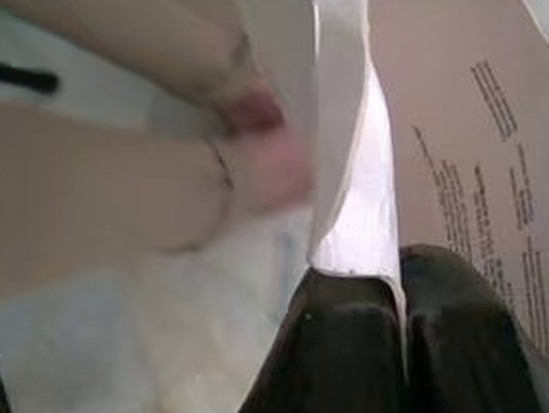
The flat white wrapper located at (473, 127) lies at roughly 145 millimetres from the camera.
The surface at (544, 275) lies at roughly 132 millimetres from the camera.
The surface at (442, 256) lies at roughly 86 millimetres from the camera.
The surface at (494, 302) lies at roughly 72 millimetres from the camera.
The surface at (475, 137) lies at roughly 145 millimetres from the camera.
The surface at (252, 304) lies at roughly 713 millimetres from the camera.
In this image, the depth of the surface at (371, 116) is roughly 89 millimetres.
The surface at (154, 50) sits 500 millimetres from the camera.
